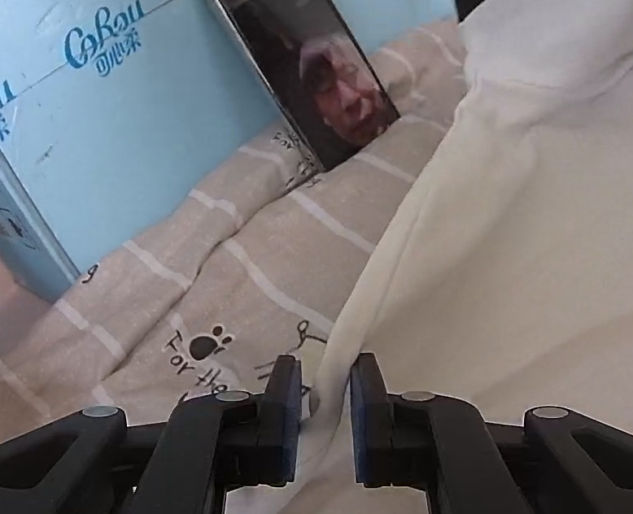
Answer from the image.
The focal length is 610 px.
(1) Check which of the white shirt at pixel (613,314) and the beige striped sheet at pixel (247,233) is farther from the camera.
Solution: the beige striped sheet
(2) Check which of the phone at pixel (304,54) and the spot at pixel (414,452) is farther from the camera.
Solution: the phone at pixel (304,54)
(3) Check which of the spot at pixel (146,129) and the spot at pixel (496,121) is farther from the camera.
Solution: the spot at pixel (146,129)
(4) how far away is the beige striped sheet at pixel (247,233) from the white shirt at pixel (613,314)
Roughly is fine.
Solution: 18 centimetres
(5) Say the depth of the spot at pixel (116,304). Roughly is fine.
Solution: 28 centimetres
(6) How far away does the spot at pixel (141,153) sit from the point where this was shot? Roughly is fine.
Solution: 31 centimetres
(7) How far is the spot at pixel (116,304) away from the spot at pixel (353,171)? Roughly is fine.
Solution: 14 centimetres
